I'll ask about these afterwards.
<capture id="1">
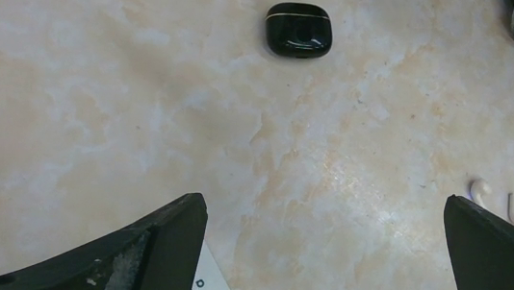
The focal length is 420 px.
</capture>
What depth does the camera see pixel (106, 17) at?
12.9 inches
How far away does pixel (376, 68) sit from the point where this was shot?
13.8 inches
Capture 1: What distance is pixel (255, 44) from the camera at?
13.4 inches
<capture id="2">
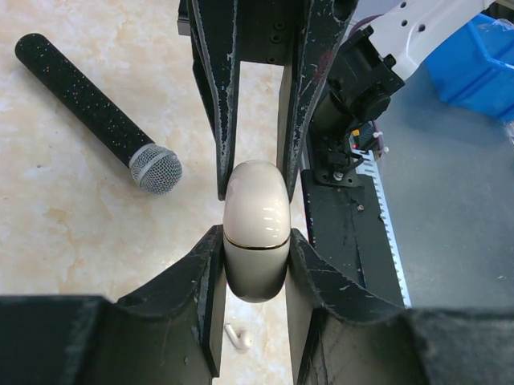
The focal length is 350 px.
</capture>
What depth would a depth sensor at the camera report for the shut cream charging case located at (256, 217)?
4.3 inches
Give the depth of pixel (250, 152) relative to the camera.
18.1 inches
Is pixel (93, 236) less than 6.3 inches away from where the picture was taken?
no
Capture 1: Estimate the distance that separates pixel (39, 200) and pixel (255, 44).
7.4 inches
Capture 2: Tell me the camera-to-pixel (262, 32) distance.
6.3 inches
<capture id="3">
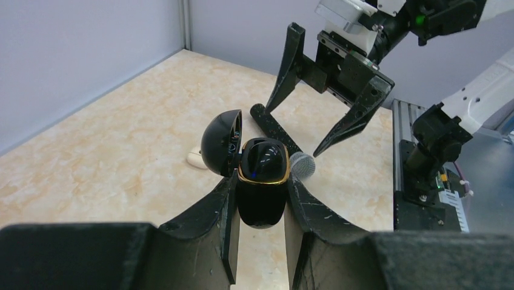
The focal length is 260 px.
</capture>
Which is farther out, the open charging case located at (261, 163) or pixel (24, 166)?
pixel (24, 166)
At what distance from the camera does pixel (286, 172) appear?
4.4 inches
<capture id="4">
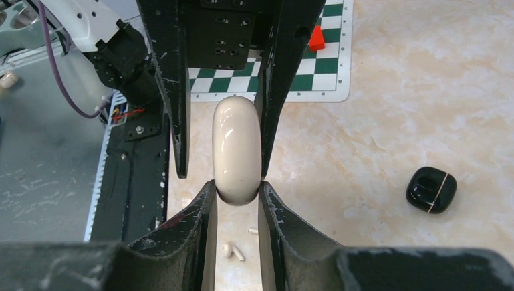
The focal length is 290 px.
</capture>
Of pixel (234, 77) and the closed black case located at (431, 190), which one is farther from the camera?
pixel (234, 77)
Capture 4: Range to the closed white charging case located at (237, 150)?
5.0 inches
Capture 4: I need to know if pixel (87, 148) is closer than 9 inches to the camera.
no
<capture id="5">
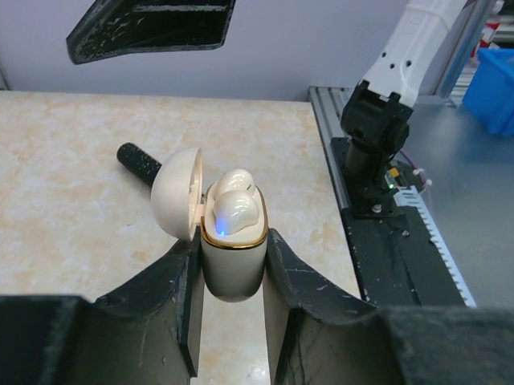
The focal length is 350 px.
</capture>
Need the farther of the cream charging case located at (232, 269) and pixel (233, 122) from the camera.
pixel (233, 122)
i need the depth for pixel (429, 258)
18.5 inches
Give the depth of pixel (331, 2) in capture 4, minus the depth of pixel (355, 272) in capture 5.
4.6 inches
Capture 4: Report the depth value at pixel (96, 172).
18.9 inches
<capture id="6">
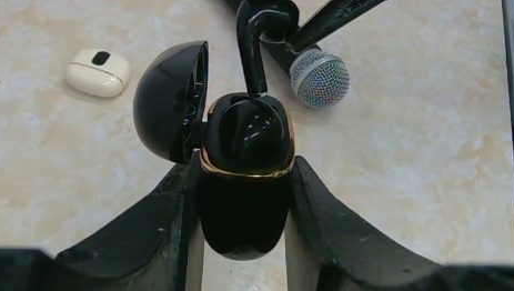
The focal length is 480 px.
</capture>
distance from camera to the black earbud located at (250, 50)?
5.4 inches
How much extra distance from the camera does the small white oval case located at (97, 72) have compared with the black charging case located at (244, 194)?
11.7 inches
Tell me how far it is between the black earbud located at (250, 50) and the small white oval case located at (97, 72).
11.9 inches
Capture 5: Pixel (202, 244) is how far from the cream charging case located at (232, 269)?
0.5 inches
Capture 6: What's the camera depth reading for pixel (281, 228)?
4.6 inches
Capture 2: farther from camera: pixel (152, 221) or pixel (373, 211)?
pixel (373, 211)
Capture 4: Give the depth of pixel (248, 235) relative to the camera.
14.6 inches
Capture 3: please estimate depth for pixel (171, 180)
18.9 inches
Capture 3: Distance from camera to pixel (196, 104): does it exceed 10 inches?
yes
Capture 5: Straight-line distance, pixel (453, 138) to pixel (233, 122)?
16.8 inches
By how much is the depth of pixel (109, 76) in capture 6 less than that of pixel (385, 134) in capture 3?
10.5 inches
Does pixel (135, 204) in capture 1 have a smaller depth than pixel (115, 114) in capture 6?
yes
